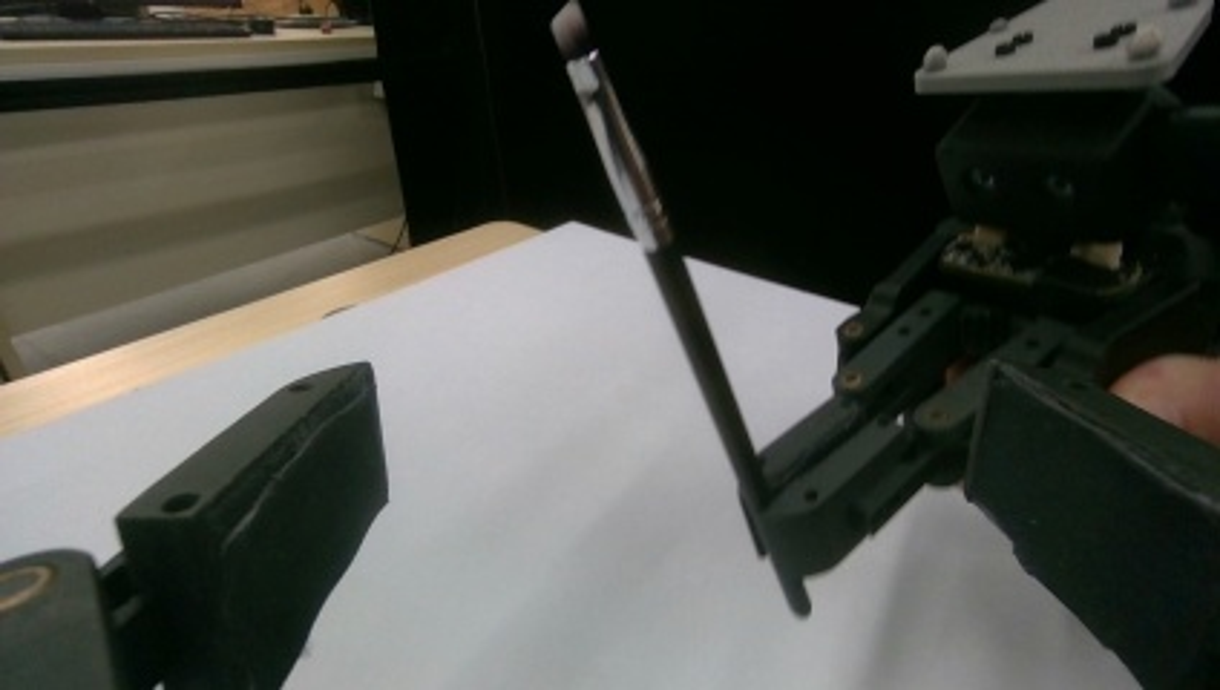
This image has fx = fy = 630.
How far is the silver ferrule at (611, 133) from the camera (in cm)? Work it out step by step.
Actual size ≈ 3.1 cm
Opposite edges: (582, 59), (658, 249)
Apparent size = √((658 − 582)² + (249 − 59)²) = 205 px
Depth = focal length × actual size / apparent size = 630 × 3.1 / 205 = 9.5 cm
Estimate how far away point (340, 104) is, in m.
1.567
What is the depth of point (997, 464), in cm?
8.5
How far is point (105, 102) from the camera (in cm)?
86.1
